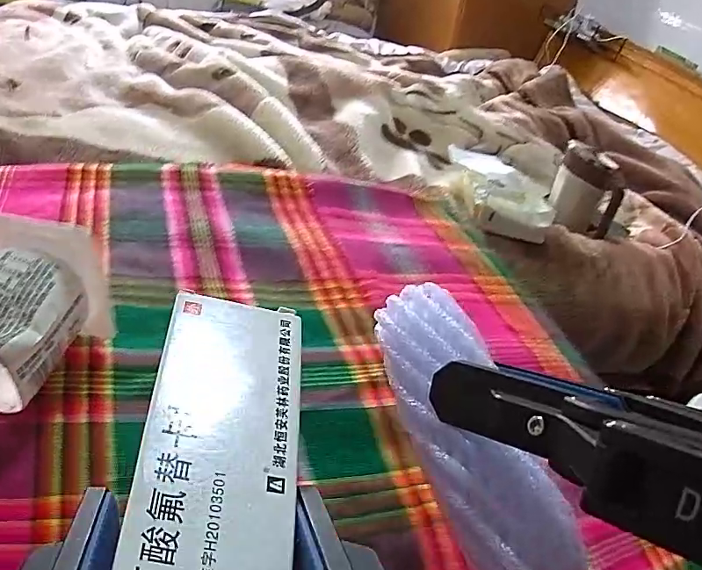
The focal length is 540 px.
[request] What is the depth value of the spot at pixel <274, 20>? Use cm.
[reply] I'd estimate 148.2 centimetres.
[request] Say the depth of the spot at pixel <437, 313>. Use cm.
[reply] Estimated at 17.7 centimetres.
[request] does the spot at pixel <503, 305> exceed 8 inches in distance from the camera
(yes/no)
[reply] yes
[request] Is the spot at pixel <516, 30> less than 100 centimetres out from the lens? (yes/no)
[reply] no
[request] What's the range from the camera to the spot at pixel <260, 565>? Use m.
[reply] That's 0.091 metres.
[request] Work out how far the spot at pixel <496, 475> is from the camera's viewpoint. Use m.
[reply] I'd say 0.145 metres.
